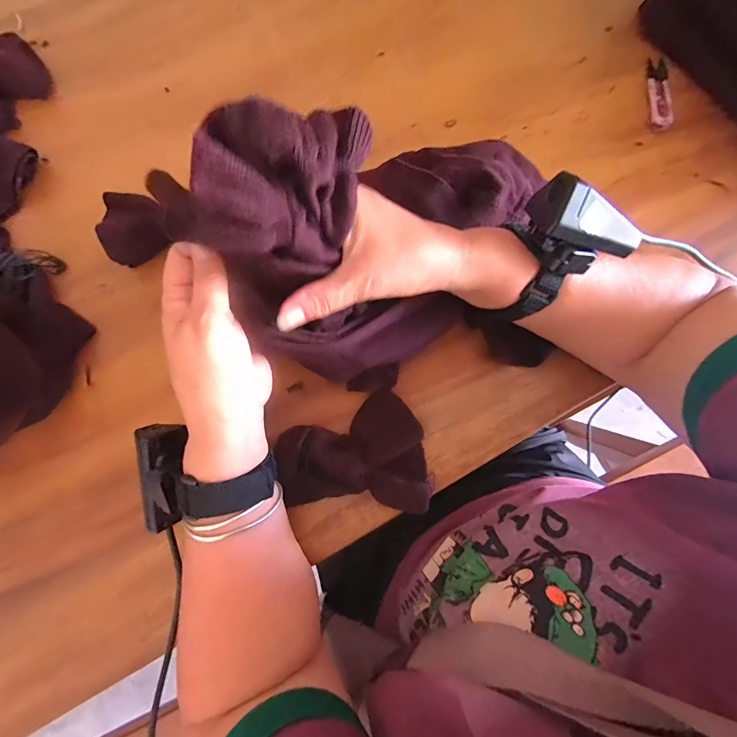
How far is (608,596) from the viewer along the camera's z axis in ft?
0.72

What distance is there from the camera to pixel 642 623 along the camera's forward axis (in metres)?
0.20

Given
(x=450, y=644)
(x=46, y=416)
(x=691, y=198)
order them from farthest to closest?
1. (x=691, y=198)
2. (x=46, y=416)
3. (x=450, y=644)

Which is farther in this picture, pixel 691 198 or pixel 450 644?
pixel 691 198

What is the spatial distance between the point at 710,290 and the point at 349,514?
0.32 m

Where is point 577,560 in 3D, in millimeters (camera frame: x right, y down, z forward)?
(135, 124, 240)

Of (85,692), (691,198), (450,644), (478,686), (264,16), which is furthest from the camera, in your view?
(264,16)

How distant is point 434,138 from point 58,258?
39.4cm

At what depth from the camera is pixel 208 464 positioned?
21.9 centimetres

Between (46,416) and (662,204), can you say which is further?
(662,204)

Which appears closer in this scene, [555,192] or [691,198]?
[555,192]

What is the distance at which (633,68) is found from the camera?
1.280ft

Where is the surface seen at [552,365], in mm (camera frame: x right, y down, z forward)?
(165, -3, 332)

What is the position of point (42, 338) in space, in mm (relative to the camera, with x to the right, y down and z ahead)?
(-294, -27, 334)

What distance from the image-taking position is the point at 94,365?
0.34m

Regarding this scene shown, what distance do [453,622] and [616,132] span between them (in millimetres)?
478

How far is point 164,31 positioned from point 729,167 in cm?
60.5

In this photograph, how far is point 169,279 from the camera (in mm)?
223

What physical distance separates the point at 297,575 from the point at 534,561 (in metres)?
0.17

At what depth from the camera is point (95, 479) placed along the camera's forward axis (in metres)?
0.33

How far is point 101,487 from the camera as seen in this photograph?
32.6cm

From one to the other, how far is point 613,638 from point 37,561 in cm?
42.1

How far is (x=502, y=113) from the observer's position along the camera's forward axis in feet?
1.32
